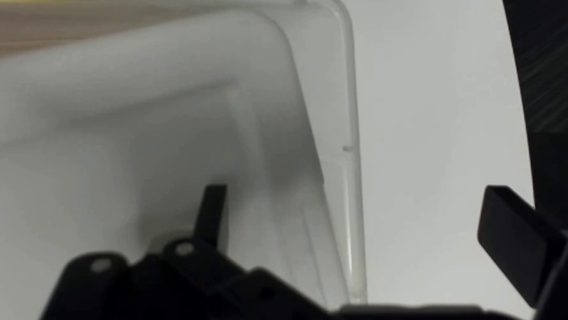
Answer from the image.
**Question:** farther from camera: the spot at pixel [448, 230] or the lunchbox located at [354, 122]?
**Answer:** spot at pixel [448, 230]

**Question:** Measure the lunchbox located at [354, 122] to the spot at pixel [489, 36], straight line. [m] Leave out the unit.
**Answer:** 0.276

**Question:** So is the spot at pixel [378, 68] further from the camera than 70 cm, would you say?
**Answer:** no

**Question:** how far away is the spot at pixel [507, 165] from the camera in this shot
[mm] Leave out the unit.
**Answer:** 451

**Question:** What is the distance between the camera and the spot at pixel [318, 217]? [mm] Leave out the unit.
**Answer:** 178

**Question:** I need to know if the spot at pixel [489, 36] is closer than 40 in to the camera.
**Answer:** yes

